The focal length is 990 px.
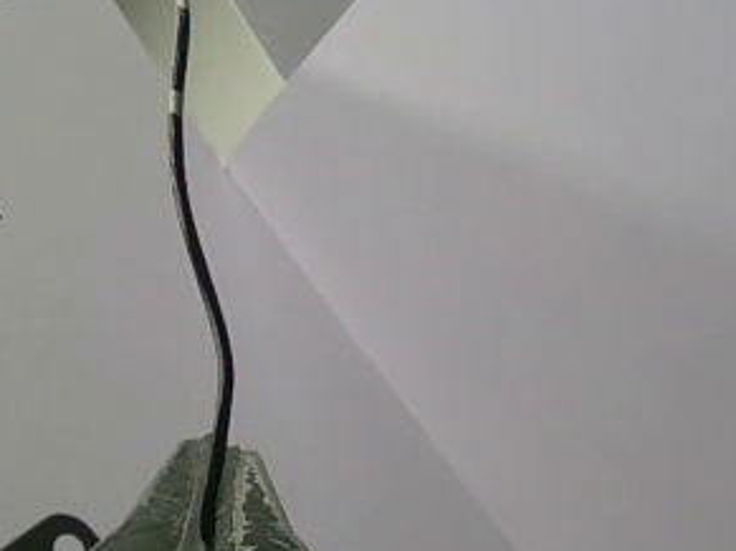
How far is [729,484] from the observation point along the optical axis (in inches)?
38.45

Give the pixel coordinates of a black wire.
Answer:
[185,198]

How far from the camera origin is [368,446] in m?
1.113

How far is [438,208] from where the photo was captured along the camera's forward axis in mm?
1044

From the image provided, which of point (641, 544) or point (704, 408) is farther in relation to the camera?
point (641, 544)

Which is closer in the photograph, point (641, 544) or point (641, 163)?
point (641, 163)

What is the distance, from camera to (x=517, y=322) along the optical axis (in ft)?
3.426

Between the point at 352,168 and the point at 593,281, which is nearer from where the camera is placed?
the point at 593,281

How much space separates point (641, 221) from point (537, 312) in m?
0.154

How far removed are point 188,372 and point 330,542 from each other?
0.752 feet

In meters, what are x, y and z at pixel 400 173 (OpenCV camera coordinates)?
(0.033, -0.107, 1.054)

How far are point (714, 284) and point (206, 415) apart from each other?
0.501 metres

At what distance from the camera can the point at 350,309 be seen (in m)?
1.174

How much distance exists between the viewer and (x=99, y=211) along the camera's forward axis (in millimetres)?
1047

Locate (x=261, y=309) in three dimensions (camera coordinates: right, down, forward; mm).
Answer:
(-122, 39, 1120)

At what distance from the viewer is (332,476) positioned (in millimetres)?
1062

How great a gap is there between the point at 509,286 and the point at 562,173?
142mm

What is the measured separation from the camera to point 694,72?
0.841m
